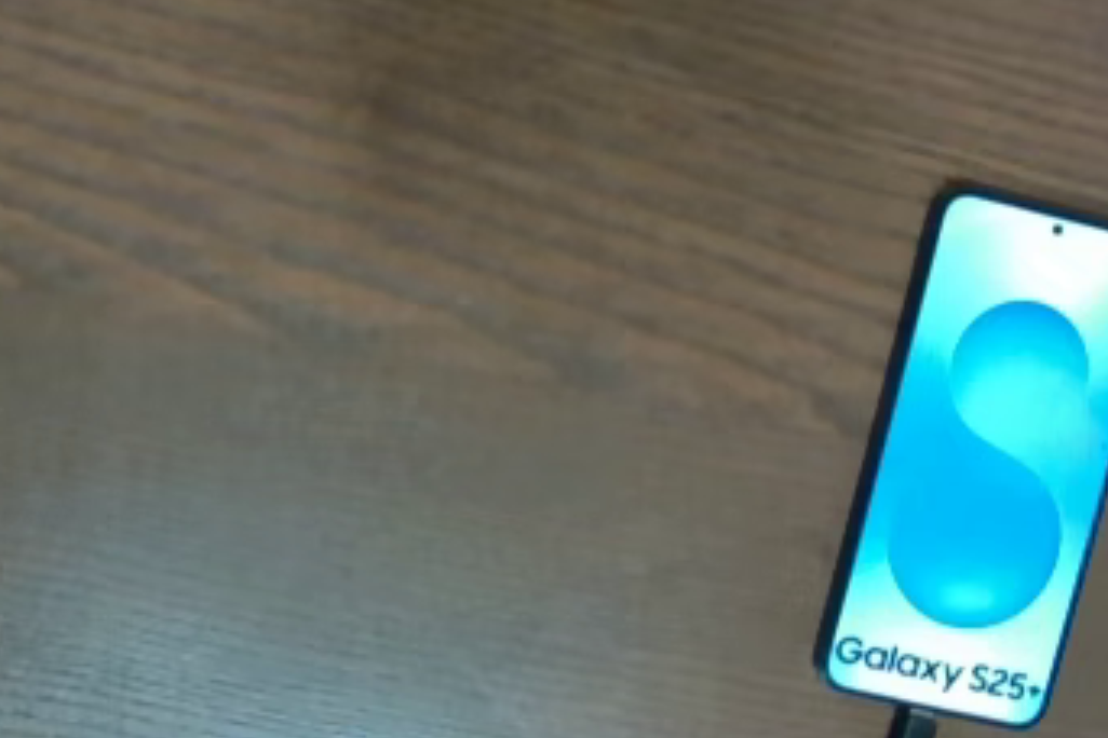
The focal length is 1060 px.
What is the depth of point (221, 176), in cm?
30.6
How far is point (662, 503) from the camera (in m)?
0.323
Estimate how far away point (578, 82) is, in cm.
31.0
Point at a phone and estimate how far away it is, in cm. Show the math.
Position in the image: (1041, 279)
Edge pixels: (926, 707), (1056, 209)
Apparent span = sqrt((1056 - 926)^2 + (707 - 209)^2) = 515 px
True span ≈ 15.7 cm
Distance from the camera = focal length * true span / apparent span = 1060 * 15.7 / 515 = 32.3 cm
